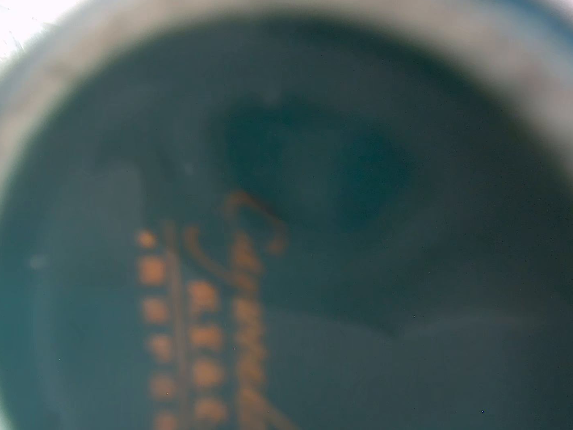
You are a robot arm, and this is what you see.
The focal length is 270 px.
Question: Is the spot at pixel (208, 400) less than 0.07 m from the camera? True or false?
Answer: False

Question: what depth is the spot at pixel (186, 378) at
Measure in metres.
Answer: Roughly 0.073 m

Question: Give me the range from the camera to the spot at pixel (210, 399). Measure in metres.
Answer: Roughly 0.092 m

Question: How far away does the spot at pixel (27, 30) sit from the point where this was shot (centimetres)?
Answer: Roughly 39.1 cm

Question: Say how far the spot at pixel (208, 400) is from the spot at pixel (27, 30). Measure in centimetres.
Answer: Roughly 62.1 cm

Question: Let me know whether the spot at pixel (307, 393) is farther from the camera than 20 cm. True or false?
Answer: False

